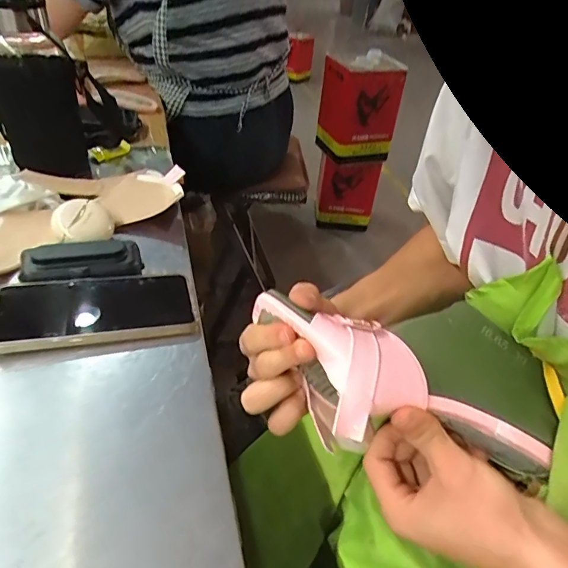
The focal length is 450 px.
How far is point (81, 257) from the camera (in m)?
0.424
